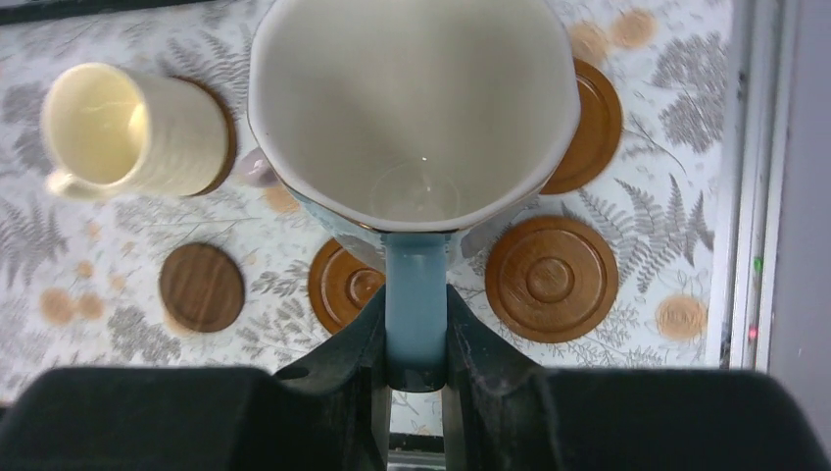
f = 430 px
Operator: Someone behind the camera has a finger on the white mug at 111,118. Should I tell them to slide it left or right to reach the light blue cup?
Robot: Right
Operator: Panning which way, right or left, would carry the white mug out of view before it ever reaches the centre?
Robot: Right
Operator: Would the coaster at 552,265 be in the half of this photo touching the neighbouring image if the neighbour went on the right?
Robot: Yes
